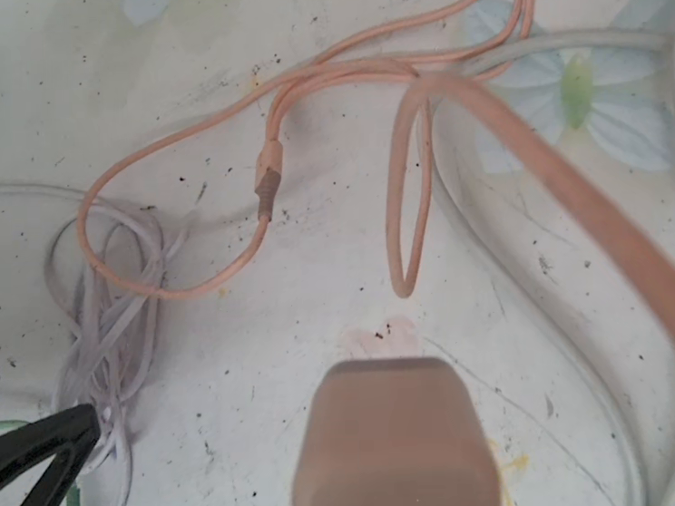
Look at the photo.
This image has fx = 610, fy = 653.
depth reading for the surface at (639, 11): 0.25 metres
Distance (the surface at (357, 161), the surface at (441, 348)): 0.09 metres
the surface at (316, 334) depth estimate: 0.28 metres
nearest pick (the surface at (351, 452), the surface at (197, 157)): the surface at (351, 452)
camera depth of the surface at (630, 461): 0.22 metres
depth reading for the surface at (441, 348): 0.26 metres
